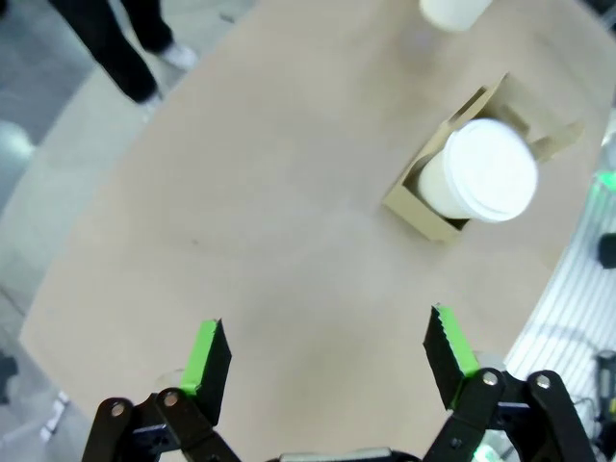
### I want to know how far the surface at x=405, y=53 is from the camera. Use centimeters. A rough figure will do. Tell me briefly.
Estimated at 46 cm.

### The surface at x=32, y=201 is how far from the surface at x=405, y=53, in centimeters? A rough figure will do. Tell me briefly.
Roughly 181 cm in a straight line.

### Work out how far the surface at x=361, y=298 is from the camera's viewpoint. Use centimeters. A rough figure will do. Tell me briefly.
42 cm, roughly.

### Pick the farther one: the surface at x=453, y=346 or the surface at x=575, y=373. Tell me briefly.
The surface at x=575, y=373, by depth.

